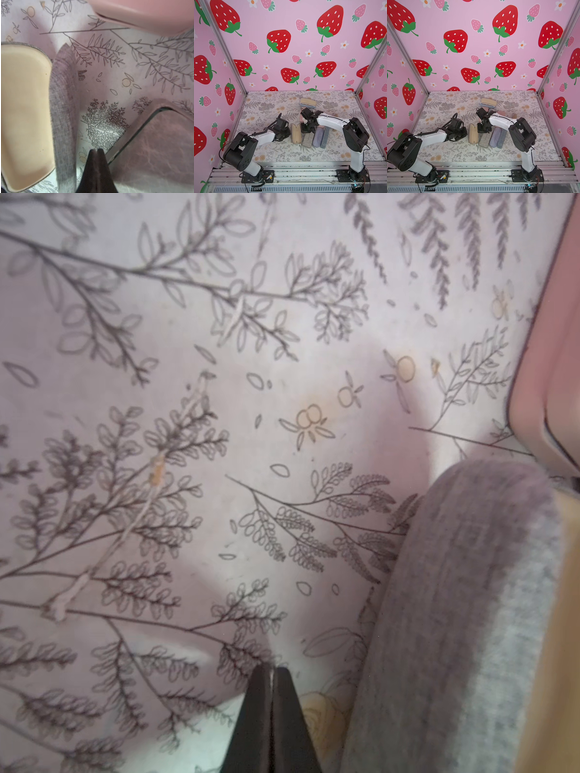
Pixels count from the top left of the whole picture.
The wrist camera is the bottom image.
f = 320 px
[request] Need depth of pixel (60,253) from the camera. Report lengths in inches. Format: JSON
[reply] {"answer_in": 2.5}
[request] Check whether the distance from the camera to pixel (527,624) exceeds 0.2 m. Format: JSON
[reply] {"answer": false}
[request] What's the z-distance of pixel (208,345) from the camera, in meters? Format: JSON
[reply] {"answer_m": 0.079}
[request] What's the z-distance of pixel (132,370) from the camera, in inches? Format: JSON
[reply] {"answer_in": 2.8}
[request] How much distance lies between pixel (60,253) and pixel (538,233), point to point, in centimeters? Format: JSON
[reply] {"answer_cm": 17.4}
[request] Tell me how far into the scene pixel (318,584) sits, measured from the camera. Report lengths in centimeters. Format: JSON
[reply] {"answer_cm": 10.6}
